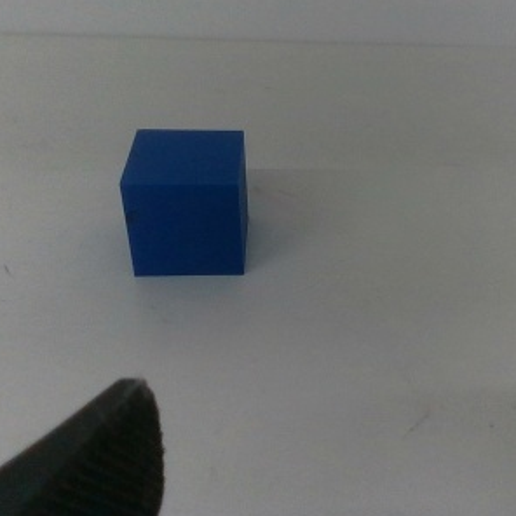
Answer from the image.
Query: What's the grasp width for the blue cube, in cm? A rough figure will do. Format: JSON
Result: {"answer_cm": 5}
